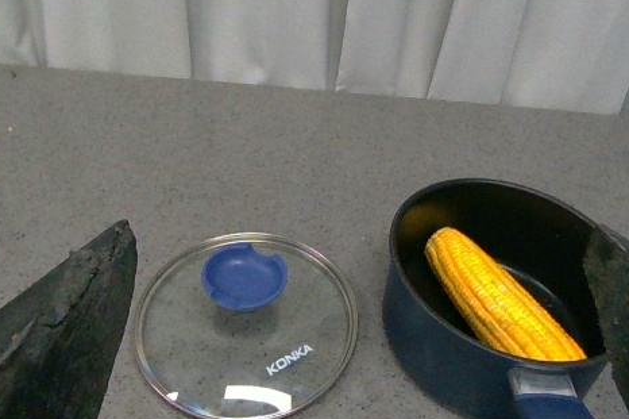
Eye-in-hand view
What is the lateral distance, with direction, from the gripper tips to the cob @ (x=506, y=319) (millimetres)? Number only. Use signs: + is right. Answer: 123
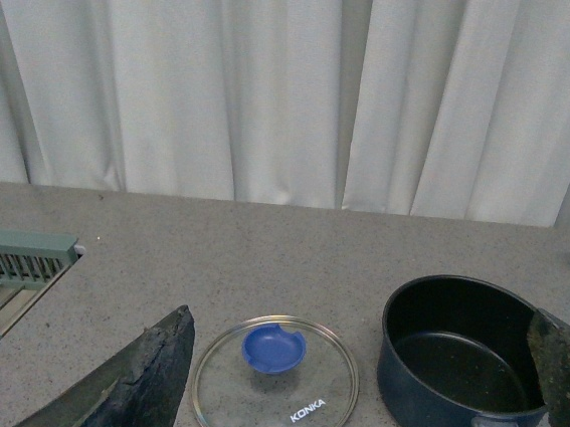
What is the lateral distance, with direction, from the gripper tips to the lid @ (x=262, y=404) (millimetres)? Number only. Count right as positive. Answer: -66
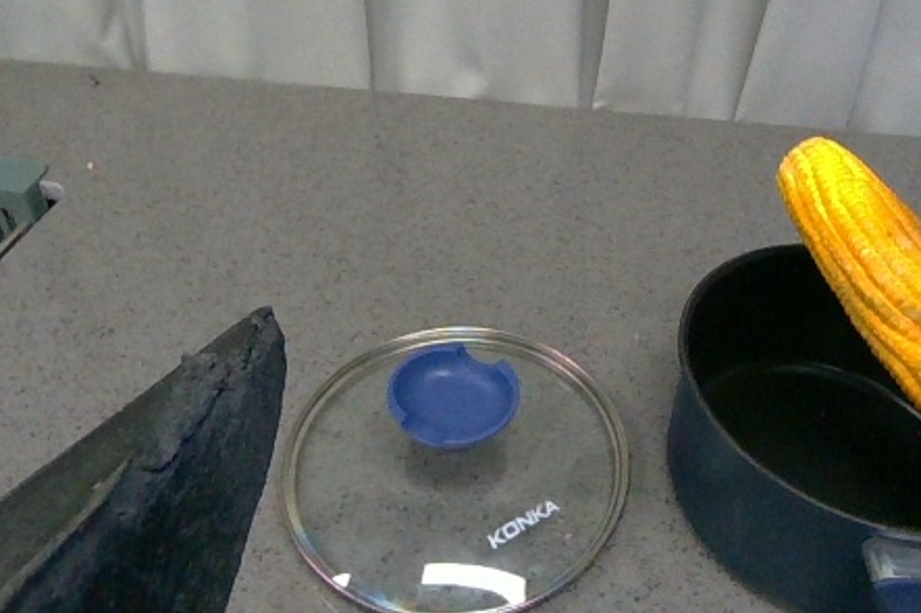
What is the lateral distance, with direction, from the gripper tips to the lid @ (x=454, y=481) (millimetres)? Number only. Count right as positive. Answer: -55
